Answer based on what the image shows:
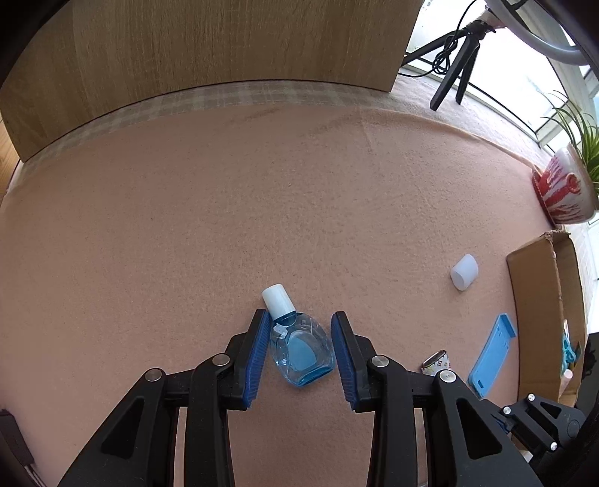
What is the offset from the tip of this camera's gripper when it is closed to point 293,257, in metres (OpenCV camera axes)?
(-0.004, -0.034, 0.010)

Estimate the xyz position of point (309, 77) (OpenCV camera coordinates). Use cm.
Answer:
(1.0, -20.5, 20.8)

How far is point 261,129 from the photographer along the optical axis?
17.0 centimetres

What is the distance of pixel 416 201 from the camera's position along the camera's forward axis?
0.174m

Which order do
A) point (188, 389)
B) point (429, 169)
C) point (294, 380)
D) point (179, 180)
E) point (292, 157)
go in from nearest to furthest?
point (188, 389), point (294, 380), point (179, 180), point (292, 157), point (429, 169)

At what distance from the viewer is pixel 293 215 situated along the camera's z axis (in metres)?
0.149

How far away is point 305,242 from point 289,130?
4.03 inches

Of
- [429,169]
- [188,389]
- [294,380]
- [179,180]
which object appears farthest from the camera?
[429,169]

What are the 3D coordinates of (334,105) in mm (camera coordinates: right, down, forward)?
(35, -152, 197)

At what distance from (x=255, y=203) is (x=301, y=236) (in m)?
0.038

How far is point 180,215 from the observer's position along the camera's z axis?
13.6cm

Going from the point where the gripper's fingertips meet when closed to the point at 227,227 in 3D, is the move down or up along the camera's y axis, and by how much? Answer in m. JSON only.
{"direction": "up", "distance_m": 0.053}

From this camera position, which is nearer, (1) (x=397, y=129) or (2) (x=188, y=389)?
(2) (x=188, y=389)

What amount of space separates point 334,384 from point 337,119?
21.5cm

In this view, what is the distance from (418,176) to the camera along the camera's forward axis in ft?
0.606

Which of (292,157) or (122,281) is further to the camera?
(292,157)

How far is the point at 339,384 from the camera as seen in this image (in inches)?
4.75

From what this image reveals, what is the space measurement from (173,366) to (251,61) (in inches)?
10.93

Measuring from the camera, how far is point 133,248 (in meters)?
0.124

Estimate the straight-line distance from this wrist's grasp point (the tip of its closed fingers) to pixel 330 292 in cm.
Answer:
2.3

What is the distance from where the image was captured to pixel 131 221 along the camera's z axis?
129 millimetres

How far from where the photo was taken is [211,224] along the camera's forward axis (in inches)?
5.44

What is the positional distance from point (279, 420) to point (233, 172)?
16.5 cm

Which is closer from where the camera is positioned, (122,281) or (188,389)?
(188,389)

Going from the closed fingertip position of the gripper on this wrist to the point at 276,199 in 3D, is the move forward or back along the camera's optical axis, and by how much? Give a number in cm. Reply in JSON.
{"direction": "forward", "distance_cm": 2.1}

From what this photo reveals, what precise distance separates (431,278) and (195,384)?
0.537ft

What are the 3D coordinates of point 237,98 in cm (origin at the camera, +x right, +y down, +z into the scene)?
(-6.3, -15.6, 18.4)
